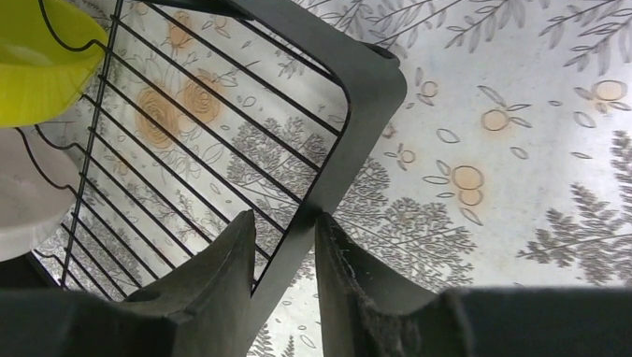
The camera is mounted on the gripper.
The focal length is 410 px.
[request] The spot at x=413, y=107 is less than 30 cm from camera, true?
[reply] yes
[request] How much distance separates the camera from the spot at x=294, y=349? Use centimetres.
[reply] About 22.7 cm from the camera.
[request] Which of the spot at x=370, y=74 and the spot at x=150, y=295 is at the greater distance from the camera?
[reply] Looks like the spot at x=370, y=74.
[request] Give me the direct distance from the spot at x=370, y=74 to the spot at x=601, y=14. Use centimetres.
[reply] I get 7.3 cm.
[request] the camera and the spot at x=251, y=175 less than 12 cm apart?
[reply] no
